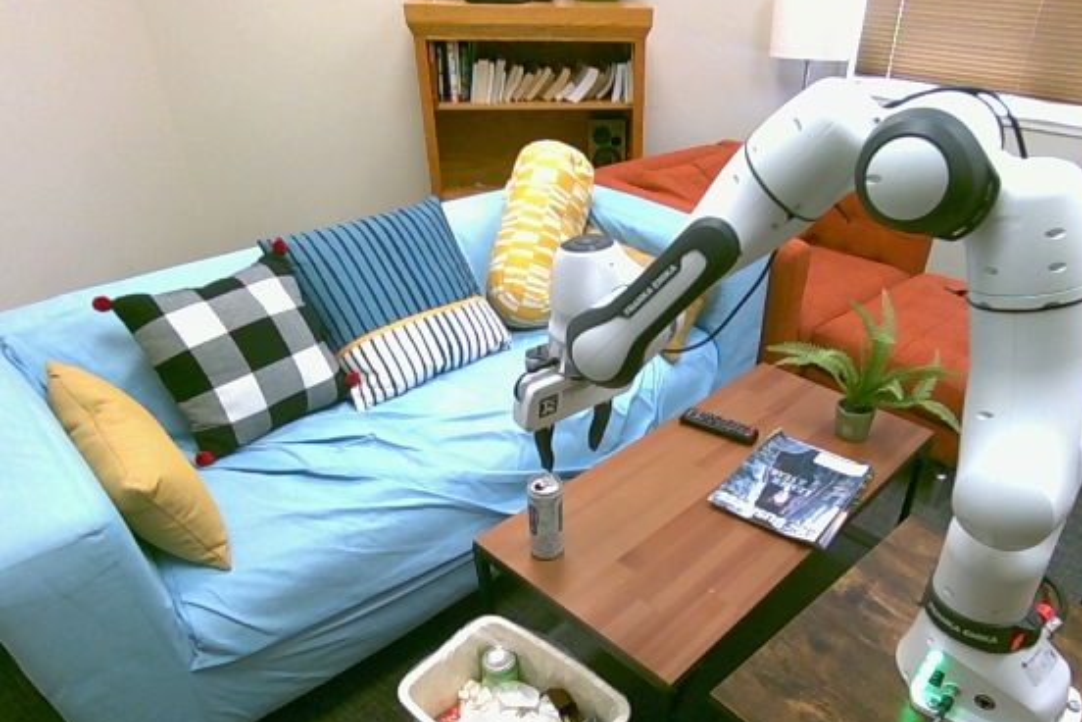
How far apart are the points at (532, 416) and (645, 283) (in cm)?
29.0
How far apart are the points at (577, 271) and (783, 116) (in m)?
0.310
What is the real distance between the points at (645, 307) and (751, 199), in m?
0.157
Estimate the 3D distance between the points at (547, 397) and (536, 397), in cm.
2.5
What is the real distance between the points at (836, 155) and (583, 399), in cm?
49.5
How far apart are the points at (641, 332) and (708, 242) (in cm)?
12.6
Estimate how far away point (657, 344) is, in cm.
93.6
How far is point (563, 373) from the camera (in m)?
1.049
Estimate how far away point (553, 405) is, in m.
1.066
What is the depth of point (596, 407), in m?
1.159
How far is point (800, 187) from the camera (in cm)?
75.7
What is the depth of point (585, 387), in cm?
109.2
